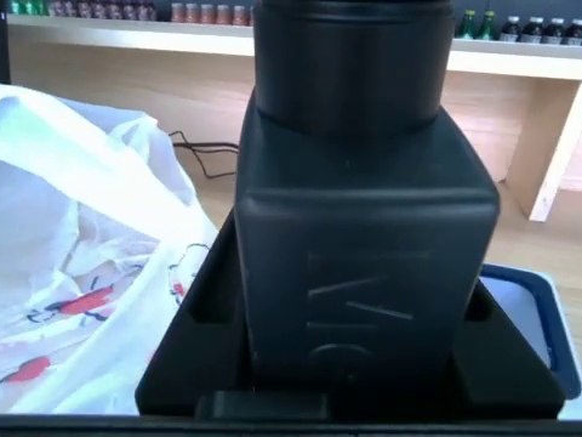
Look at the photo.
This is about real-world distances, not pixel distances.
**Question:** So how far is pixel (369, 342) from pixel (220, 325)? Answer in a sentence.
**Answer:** The vector from pixel (369, 342) to pixel (220, 325) has a length of 1.2 inches.

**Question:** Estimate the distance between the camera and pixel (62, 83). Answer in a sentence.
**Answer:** Seen from the camera, pixel (62, 83) lies at a depth of 23.9 inches.

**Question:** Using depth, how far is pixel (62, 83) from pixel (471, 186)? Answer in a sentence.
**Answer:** Pixel (62, 83) and pixel (471, 186) are 27.4 inches apart.

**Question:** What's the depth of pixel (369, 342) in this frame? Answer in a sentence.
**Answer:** The picture puts pixel (369, 342) at a depth of 2.6 inches.

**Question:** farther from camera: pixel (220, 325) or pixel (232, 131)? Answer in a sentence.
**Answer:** Comparing pixel (232, 131) and pixel (220, 325), the more distant object is pixel (232, 131).

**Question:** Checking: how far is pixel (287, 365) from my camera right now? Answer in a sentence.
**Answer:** Measured from the camera, pixel (287, 365) is 2.7 inches away.

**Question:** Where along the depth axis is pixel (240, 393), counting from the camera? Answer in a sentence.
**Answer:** The picture puts pixel (240, 393) at a depth of 2.5 inches.

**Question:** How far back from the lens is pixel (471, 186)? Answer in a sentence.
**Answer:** From where the picture was taken, pixel (471, 186) is about 2.1 inches away.

